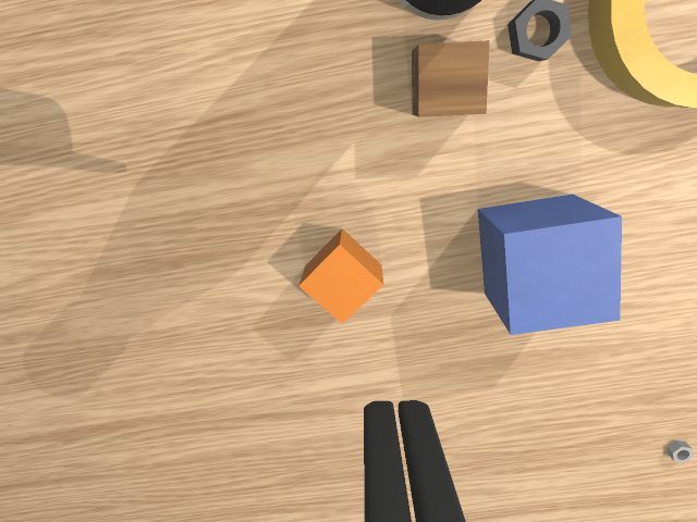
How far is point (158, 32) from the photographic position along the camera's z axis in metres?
0.253

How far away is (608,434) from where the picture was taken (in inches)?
12.96

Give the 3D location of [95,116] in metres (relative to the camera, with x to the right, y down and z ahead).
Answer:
(-0.143, -0.082, 0.268)

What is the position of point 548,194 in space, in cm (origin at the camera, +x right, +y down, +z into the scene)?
(11.6, -3.9, 27.6)

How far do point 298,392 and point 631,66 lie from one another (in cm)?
26.9

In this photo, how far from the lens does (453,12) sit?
226 millimetres

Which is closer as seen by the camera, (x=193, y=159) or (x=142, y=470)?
(x=193, y=159)

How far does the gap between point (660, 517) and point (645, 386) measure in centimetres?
11.7

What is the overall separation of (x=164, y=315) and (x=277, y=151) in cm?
13.1

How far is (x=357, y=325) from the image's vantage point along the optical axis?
0.307 m

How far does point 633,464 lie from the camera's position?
33.7 centimetres

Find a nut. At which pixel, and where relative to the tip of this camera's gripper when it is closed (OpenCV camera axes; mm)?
(555,35), offset (95, -146, 136)

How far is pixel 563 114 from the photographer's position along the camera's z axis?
26.1 centimetres

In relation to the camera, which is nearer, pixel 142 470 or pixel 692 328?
pixel 692 328

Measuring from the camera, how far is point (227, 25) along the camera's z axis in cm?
25.1

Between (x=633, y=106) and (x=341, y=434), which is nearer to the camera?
(x=633, y=106)

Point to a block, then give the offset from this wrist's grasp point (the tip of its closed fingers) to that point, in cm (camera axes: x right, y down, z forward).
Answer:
[342, 276], offset (-1.4, -2.3, 15.7)

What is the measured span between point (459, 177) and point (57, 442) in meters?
0.336

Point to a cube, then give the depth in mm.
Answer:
[450, 78], 226 mm

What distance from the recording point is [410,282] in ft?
0.971
